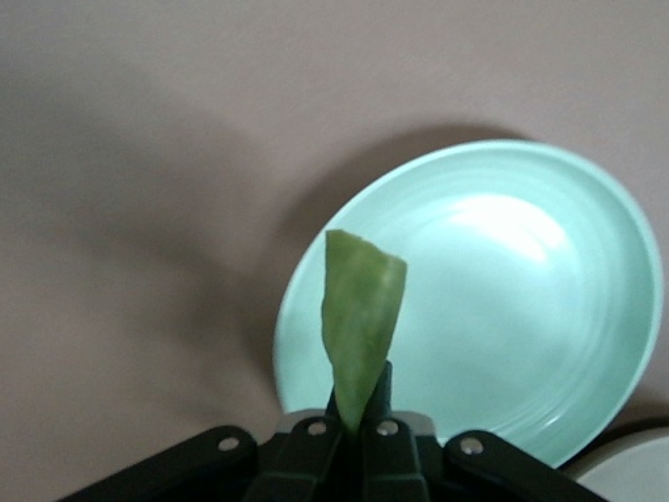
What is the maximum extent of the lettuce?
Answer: 1.9 inches
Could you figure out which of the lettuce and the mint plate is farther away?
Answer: the mint plate
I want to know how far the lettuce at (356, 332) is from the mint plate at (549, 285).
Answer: 6.2 inches
